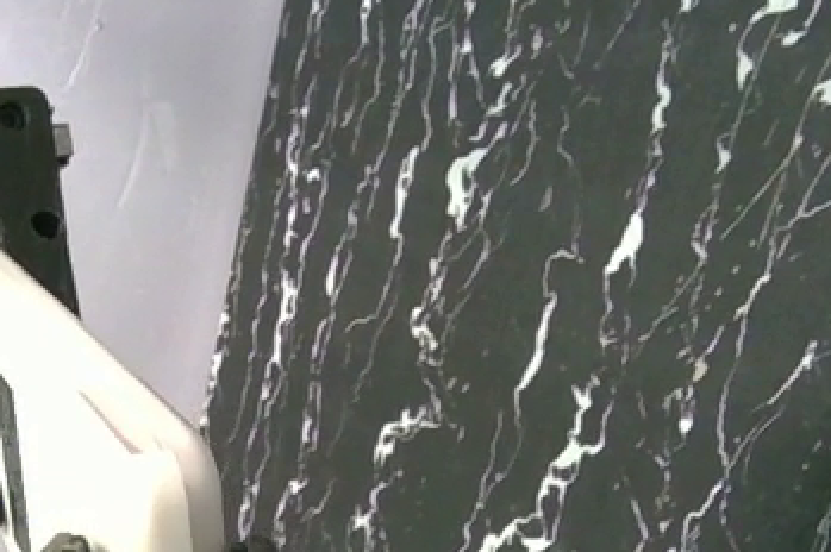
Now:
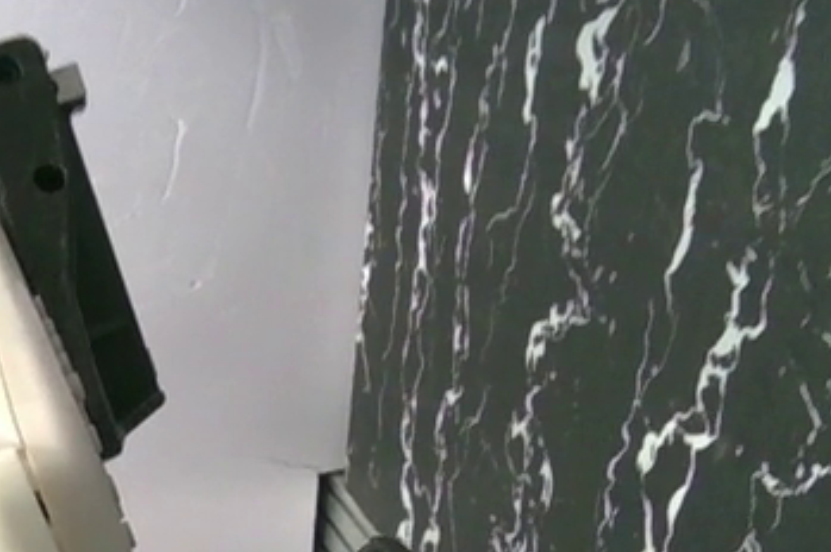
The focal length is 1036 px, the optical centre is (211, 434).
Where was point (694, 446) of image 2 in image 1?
[530, 549]
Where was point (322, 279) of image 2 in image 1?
[172, 361]
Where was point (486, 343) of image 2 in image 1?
[336, 438]
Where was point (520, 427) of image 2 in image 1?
[362, 520]
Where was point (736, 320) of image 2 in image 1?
[578, 437]
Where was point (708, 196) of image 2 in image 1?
[559, 324]
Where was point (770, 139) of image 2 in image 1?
[618, 281]
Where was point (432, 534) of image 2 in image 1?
out of view
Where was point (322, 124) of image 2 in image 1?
[190, 214]
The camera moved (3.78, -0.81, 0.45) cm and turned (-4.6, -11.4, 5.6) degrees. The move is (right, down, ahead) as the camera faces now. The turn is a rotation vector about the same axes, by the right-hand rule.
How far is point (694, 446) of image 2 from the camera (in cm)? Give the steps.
Same point in image 1: (530, 549)
Lens distortion: small
Corrected for the turn = (530, 549) rotated by (4.6, 11.4, -5.6) degrees = (778, 427)
Disparity in x = 778 - 694 = 84 px
Pixels from centre = 778 - 211 = 567 px
Depth = (focal length * move right - pixels from centre * move ahead) / disparity = (1036 * 3.78 - 567 * 0.45) / 84 = (3916.08 - 255.15) / 84 = 3660.93 / 84 = 43.6 cm
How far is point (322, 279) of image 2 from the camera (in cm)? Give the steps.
Same point in image 1: (172, 361)
Lens distortion: small
Corrected for the turn = (172, 361) rotated by (4.6, 11.4, -5.6) degrees = (369, 269)
Disparity in x = 369 - 322 = 47 px
Pixels from centre = 369 - 211 = 158 px
Depth = (focal length * move right - pixels from centre * move ahead) / disparity = (1036 * 3.78 - 158 * 0.45) / 47 = (3916.08 - 71.1) / 47 = 3844.98 / 47 = 81.8 cm
